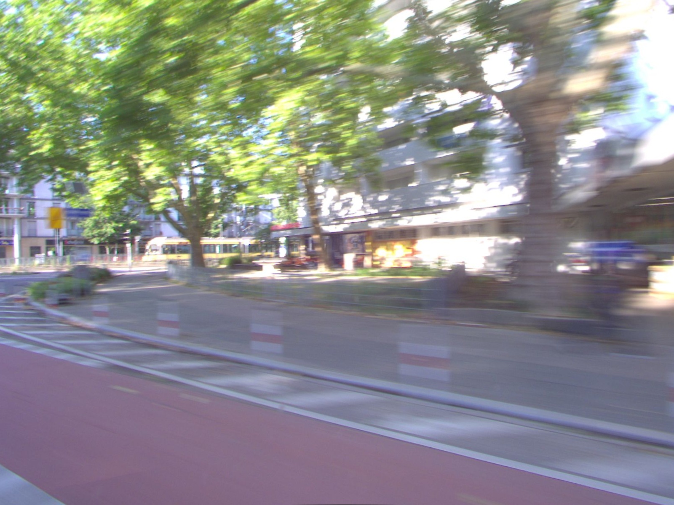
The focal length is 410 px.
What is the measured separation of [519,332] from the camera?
6.82 m

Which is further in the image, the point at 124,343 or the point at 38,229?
the point at 38,229

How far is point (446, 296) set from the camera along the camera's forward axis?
989 centimetres

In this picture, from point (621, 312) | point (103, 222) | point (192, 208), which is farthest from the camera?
point (103, 222)

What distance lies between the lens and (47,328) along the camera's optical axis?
8.93 meters

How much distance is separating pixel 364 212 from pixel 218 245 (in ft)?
111

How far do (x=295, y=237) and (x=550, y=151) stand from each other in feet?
125

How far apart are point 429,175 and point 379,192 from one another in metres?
4.06

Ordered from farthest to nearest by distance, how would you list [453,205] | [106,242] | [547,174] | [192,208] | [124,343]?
1. [106,242]
2. [192,208]
3. [453,205]
4. [124,343]
5. [547,174]

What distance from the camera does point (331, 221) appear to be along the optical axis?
3489 centimetres

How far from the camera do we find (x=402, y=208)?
27.4 meters

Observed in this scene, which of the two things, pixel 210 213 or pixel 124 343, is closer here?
pixel 124 343

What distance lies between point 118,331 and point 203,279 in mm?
8272

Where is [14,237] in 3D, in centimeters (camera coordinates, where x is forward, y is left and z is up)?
(6002, 4621, 207)

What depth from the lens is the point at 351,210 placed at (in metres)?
31.9

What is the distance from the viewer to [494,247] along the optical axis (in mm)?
22203

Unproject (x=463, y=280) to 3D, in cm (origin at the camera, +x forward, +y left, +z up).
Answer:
(1539, -475, -102)

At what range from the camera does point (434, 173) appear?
2671 cm

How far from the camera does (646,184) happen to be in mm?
10339

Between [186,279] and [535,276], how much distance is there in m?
15.7

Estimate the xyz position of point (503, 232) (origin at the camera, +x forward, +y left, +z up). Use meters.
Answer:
(22.10, -8.97, 1.02)

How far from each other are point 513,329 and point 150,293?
12.7 meters

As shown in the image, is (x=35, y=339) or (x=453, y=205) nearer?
(x=35, y=339)
